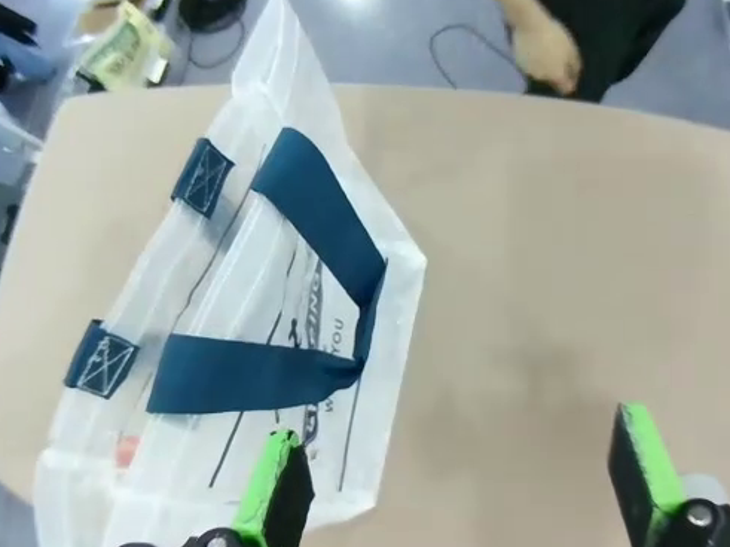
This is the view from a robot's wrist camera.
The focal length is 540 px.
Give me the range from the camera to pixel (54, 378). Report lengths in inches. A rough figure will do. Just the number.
24
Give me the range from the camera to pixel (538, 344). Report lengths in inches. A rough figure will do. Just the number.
18
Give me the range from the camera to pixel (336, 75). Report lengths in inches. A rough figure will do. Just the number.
72
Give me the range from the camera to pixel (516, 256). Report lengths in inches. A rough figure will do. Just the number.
19
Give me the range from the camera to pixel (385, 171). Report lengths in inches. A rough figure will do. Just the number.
22
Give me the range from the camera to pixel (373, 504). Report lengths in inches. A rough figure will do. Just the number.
18
